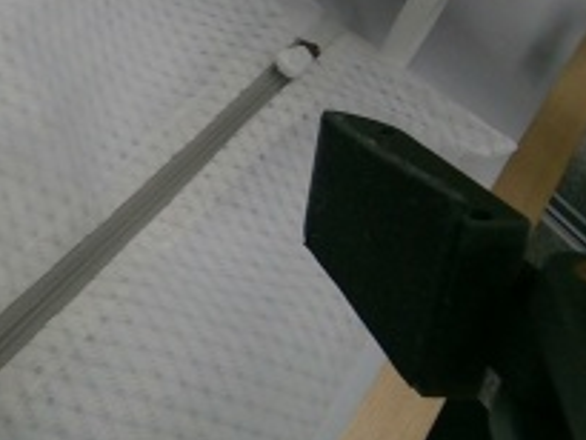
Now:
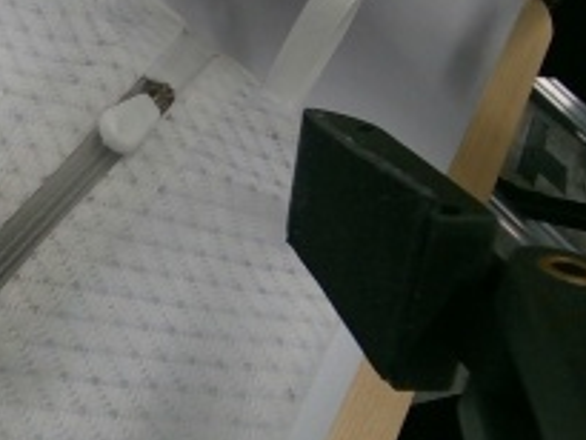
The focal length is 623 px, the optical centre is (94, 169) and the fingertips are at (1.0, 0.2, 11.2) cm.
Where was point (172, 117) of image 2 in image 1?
[320, 63]
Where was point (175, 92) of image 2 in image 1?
[321, 49]
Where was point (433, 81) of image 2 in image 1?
[510, 68]
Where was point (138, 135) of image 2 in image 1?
[301, 68]
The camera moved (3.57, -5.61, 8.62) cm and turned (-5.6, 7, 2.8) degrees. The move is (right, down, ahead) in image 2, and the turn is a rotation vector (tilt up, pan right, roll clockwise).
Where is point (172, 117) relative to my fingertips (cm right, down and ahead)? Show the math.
Match in image 1: (320, 63)
Lens distortion: small
With the camera's turn undone = (320, 63) rotated by (5.6, -7, -2.8) degrees = (234, -5)
Disparity in y = -5 − 117 = -122 px
Pixels from centre = -5 − 169 = -174 px
Depth = (focal length × move down − pixels from centre × move ahead) ÷ disparity = (623 × (-5.61) − (-174) × 8.62) ÷ (-122) = (-3495.03 − (-1499.88)) ÷ (-122) = -1995.15 ÷ (-122) = 16.4 cm
Right of the camera = (x − centre x) × depth ÷ focal length = (172 − 94) × 16.4 ÷ 623 = 2.1 cm
Down from the camera = (y − centre y) × depth ÷ focal length = (117 − 169) × 16.4 ÷ 623 = -1.4 cm
Offset = (right, down, depth) − fingertips = (2.1, -1.4, 16.4) − (1.0, 0.2, 11.2) = (1.1, -1.6, 5.2) cm
Between the fingers? no
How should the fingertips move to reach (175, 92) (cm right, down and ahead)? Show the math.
Match in image 1: (321, 49)
Lens distortion: small
With the camera's turn undone = (321, 49) rotated by (5.6, -7, -2.8) degrees = (235, -19)
Disparity in y = -19 − 92 = -111 px
Pixels from centre = -19 − 169 = -188 px
Depth = (focal length × move down − pixels from centre × move ahead) ÷ disparity = (623 × (-5.61) − (-188) × 8.62) ÷ (-111) = (-3495.03 − (-1620.56)) ÷ (-111) = -1874.47 ÷ (-111) = 16.9 cm
Right of the camera = (x − centre x) × depth ÷ focal length = (175 − 94) × 16.9 ÷ 623 = 2.2 cm
Down from the camera = (y − centre y) × depth ÷ focal length = (92 − 169) × 16.9 ÷ 623 = -2.1 cm
Offset = (right, down, depth) − fingertips = (2.2, -2.1, 16.9) − (1.0, 0.2, 11.2) = (1.2, -2.3, 5.7) cm
Between the fingers? no
